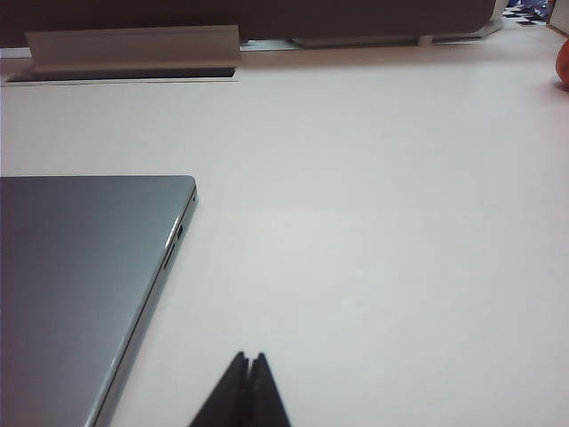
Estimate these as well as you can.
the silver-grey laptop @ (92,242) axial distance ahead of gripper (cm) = 17
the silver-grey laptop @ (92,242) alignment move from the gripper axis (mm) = left by 133, down by 85
